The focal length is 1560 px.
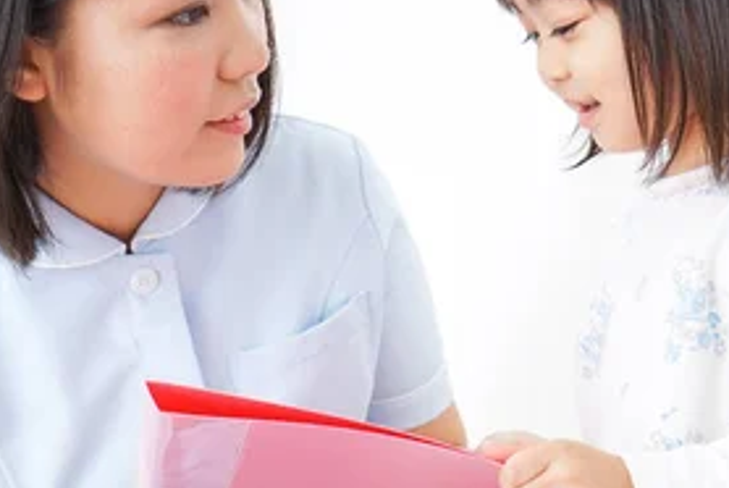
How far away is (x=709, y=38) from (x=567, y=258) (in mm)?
579

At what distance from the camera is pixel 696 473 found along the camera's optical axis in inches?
40.8

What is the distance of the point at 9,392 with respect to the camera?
114cm

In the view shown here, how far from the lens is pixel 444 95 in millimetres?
1890

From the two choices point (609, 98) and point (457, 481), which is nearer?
point (457, 481)

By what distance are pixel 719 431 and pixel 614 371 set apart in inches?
4.6

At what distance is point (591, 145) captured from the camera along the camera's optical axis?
4.89 ft

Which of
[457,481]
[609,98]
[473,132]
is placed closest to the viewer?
[457,481]

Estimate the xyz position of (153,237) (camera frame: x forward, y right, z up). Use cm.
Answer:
(117, -16, 0)

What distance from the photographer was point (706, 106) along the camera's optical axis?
115 centimetres

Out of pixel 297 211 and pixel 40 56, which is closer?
pixel 40 56

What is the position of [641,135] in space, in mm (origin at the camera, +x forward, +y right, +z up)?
(1198, 212, 84)

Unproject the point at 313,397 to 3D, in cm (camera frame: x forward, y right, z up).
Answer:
(122, -4, -12)

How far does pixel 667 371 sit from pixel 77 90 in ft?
1.55

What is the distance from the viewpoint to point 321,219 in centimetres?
125

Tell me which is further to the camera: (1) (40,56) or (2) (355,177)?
(2) (355,177)

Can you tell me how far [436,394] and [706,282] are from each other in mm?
292

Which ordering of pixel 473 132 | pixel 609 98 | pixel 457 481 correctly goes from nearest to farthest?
1. pixel 457 481
2. pixel 609 98
3. pixel 473 132

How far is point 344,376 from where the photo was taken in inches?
49.0

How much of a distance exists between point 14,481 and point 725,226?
1.82ft

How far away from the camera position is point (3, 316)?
1138 mm

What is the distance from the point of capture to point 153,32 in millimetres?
1025

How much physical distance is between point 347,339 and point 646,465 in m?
0.29
